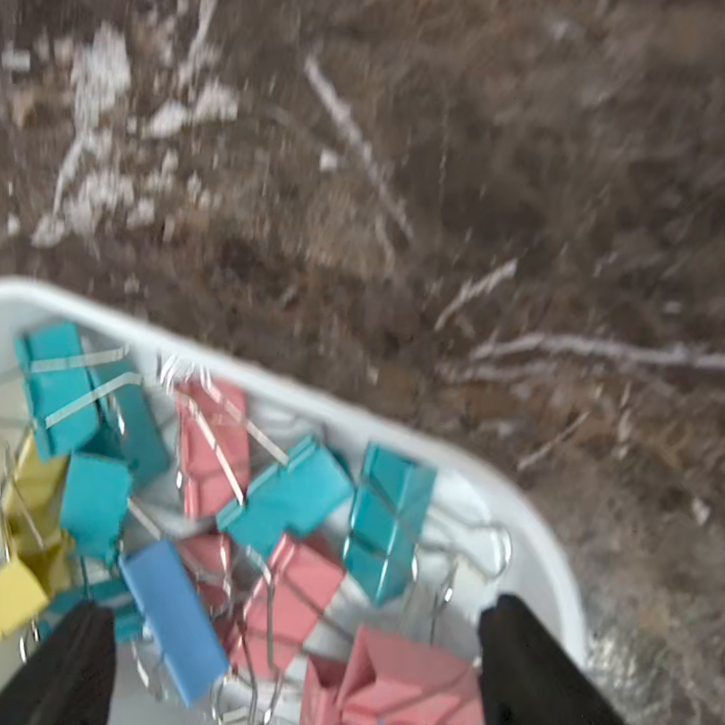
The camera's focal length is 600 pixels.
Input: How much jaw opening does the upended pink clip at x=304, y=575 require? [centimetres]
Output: 2.7 centimetres
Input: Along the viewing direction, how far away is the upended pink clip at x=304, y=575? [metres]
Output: 0.227 metres
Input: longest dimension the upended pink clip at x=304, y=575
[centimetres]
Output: 5.3 centimetres
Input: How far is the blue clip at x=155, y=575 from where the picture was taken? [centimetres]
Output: 21.8 centimetres
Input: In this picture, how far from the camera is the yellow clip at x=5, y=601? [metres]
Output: 0.223 metres
